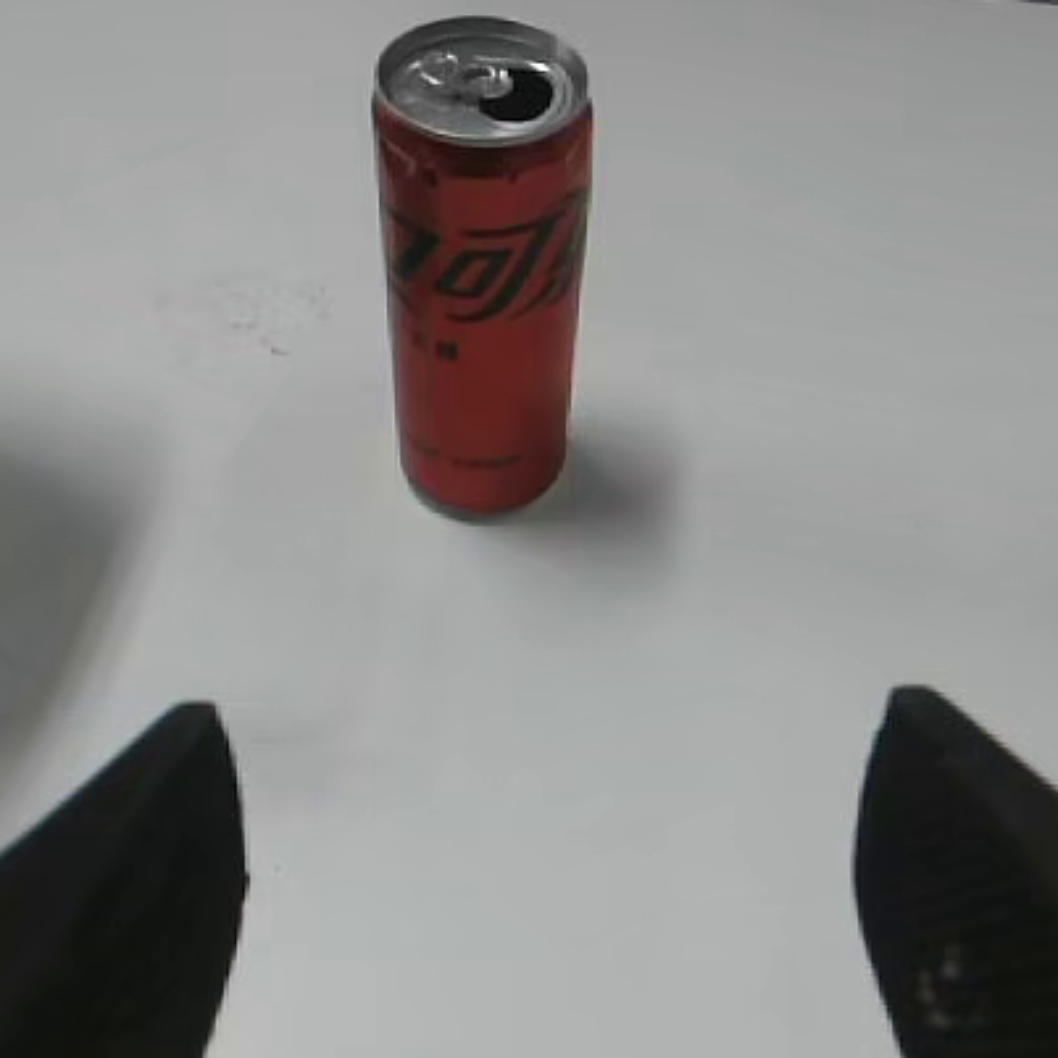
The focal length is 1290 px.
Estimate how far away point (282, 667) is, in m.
0.368
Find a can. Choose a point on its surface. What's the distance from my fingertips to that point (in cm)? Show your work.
Where the fingertips would meet: pixel (559, 804), depth ≈ 12.1 cm
Can: pixel (482, 267), depth ≈ 32.6 cm
Ahead = object depth − fingertip depth = 32.6 − 12.1 = 20.5 cm
Right of the fingertips ≈ -2.1 cm
Down from the fingertips ≈ -9.3 cm
Distance = √(ahead² + right² + down²) = √(20.5² + (-2.1)² + (-9.3)²) = 22.6 cm
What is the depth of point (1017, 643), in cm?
38.8
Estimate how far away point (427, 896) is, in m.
0.327
